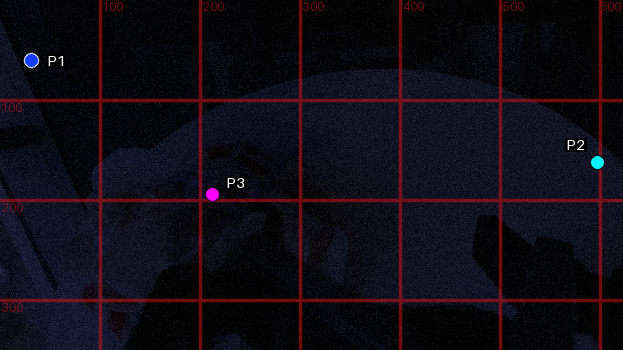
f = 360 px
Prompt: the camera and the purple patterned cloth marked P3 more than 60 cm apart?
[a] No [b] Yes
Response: a

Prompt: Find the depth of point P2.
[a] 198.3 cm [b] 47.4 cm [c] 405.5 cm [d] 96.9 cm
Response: b

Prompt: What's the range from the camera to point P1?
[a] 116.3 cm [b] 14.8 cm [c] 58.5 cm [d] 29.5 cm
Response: a

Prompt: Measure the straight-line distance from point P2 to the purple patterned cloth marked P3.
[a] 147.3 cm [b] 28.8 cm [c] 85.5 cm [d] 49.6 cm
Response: d

